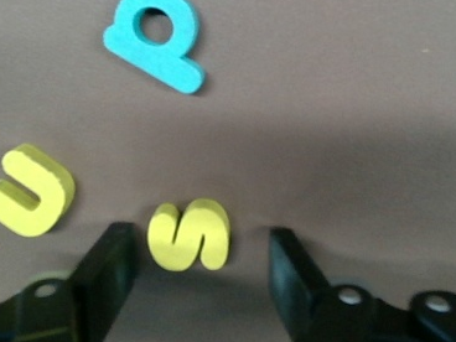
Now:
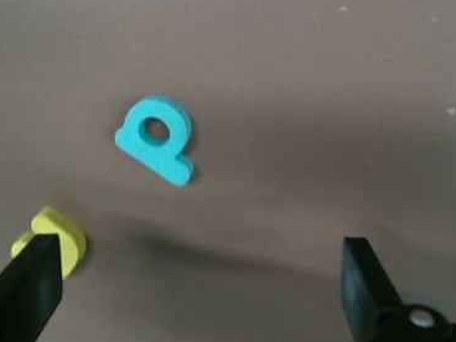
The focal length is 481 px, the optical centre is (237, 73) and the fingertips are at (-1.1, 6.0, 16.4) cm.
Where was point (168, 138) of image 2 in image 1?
[171, 33]
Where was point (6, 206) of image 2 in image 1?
out of view
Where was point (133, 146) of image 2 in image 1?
[127, 47]
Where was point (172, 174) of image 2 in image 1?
[179, 79]
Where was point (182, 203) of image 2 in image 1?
[192, 120]
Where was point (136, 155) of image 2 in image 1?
[132, 58]
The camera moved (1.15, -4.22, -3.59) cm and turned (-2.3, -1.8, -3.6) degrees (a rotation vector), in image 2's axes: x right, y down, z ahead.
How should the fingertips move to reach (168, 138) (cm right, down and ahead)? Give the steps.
Match in image 1: (171, 33)
Lens distortion: small
With the camera's turn undone = (171, 33) rotated by (2.3, 1.8, 3.6) degrees = (189, 10)
Shift in y = 10 − 138 = -128 px
Pixels from centre = 10 − 73 = -63 px
Depth = (focal length × move down − pixels from centre × move ahead) ÷ shift = (481 × (-4.22) − (-63) × (-3.59)) ÷ (-128) = (-2029.82 − 226.17) ÷ (-128) = -2255.99 ÷ (-128) = 17.6 cm
Right of the camera = (x − centre x) × depth ÷ focal length = (168 − 237) × 17.6 ÷ 481 = -2.5 cm
Down from the camera = (y − centre y) × depth ÷ focal length = (138 − 73) × 17.6 ÷ 481 = 2.4 cm
Offset = (right, down, depth) − fingertips = (-2.5, 2.4, 17.6) − (-1.1, 6.0, 16.4) = (-1.4, -3.6, 1.2) cm
Is that point where the fingertips would close? no
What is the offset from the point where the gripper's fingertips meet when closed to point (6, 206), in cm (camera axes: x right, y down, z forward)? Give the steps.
Match in image 1: out of view, so can't triangulate
Depth by eye ≈ 19.4 cm
Right of the camera = (x − centre x) × depth ÷ focal length = (6 − 237) × 19.4 ÷ 481 = -9.3 cm
Down from the camera = (y − centre y) × depth ÷ focal length = (206 − 73) × 19.4 ÷ 481 = 5.4 cm
Offset = (right, down, depth) − fingertips = (-9.3, 5.4, 19.4) − (-1.1, 6.0, 16.4) = (-8.2, -0.6, 3.0) cm
Is that point where the fingertips would close? no
